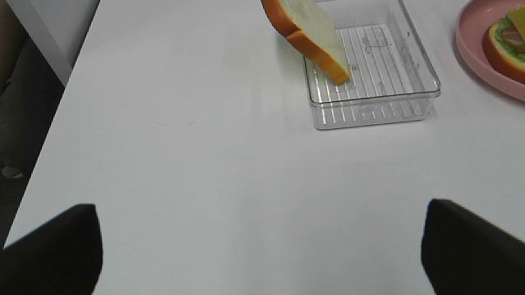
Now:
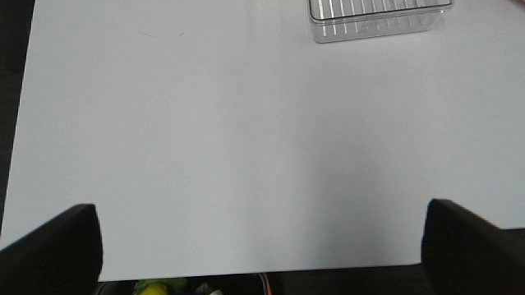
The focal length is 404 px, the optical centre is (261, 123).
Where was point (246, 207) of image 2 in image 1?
[245, 288]
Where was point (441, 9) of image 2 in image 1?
[430, 96]
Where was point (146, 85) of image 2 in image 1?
[153, 167]
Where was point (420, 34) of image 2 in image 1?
[415, 124]
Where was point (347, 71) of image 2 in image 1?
[347, 155]
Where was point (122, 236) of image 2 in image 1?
out of view
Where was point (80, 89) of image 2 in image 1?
[88, 170]
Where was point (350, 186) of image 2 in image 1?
[356, 267]
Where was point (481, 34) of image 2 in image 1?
[473, 124]
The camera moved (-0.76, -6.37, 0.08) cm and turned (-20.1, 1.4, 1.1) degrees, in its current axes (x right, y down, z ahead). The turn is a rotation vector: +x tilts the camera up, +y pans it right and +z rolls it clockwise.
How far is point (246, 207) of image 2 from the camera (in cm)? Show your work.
Match in image 1: (245, 288)
Lens distortion: small
Without the rotation = (245, 288) rotated by (20.1, -1.4, -1.1) degrees = (238, 138)
Shift in y = 138 − 207 = -69 px
Pixels from centre = 138 − 123 = 15 px
Depth = (focal length × move down − pixels from centre × move ahead) ÷ shift = (404 × (-6.37) − 15 × 0.08) ÷ (-69) = (-2573.48 − 1.2) ÷ (-69) = -2574.68 ÷ (-69) = 37.3 cm
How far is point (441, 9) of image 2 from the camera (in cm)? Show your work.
Match in image 1: (430, 96)
Lens distortion: small
Without the rotation = (430, 96) rotated by (20.1, -1.4, -1.1) degrees = (431, -59)
Shift in y = -59 − 9 = -68 px
Pixels from centre = -59 − 123 = -182 px
Depth = (focal length × move down − pixels from centre × move ahead) ÷ shift = (404 × (-6.37) − (-182) × 0.08) ÷ (-68) = (-2573.48 − (-14.56)) ÷ (-68) = -2558.92 ÷ (-68) = 37.6 cm
